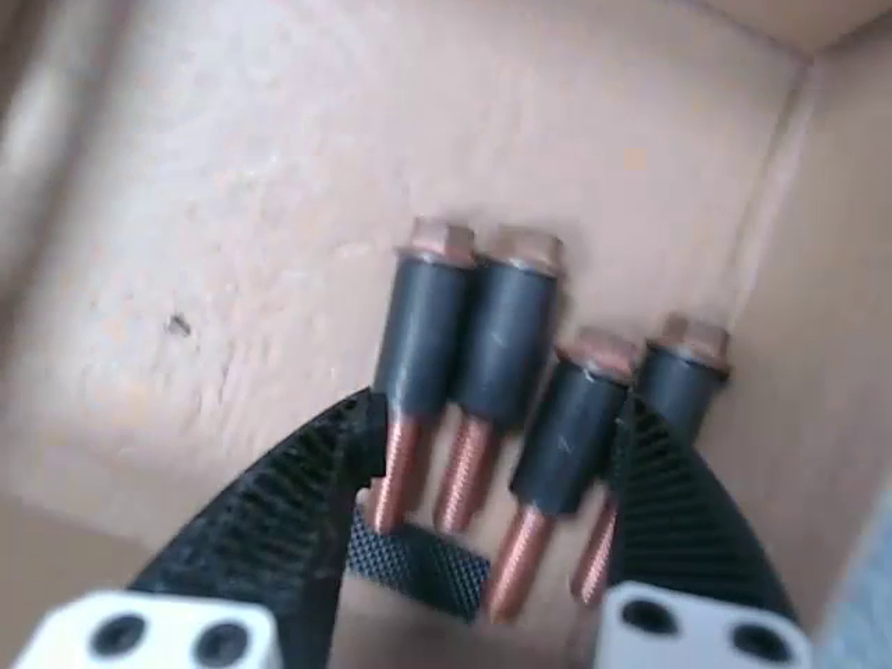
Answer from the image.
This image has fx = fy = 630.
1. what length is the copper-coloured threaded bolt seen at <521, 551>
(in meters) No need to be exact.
About 0.03 m
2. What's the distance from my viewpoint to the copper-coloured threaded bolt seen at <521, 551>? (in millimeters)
About 152 mm
